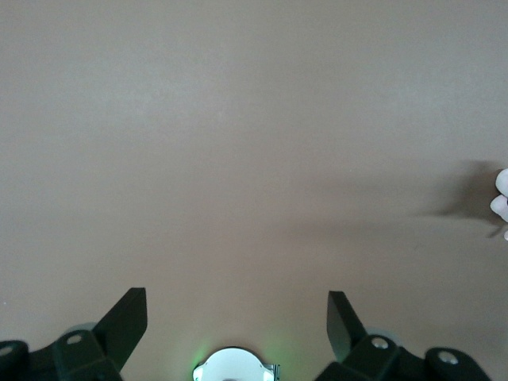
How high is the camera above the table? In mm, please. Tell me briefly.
It's 605 mm up.
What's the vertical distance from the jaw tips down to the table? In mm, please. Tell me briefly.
The drop is 457 mm.
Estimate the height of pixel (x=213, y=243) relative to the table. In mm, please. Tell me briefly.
Its height is 0 mm.
